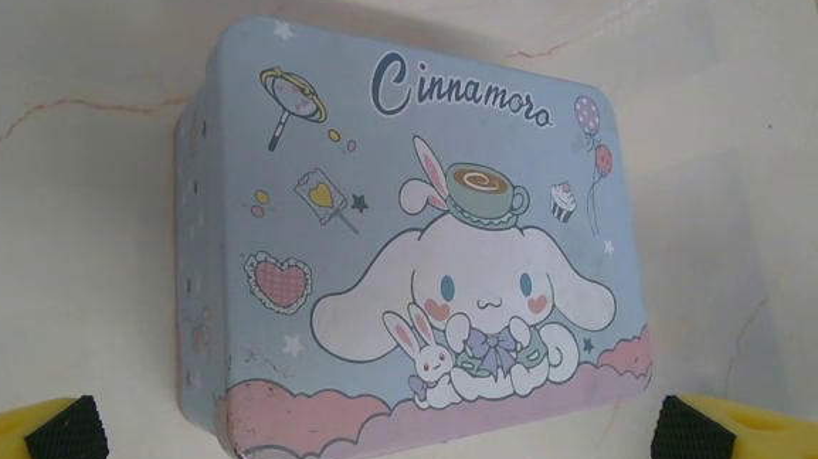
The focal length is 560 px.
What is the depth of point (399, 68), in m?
0.186
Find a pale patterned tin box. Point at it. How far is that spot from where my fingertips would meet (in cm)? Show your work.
Where the fingertips would meet: at (374, 424), depth ≈ 9.4 cm
Pale patterned tin box: at (407, 267), depth ≈ 17.3 cm
Ahead = object depth - fingertip depth = 17.3 - 9.4 = 7.9 cm
Right of the fingertips ≈ 1.2 cm
Down from the fingertips ≈ -1.9 cm
Straight-line distance = √(ahead² + right² + down²) = √(7.9² + 1.2² + (-1.9)²) = 8.2 cm
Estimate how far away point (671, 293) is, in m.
0.363
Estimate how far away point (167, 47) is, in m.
0.226
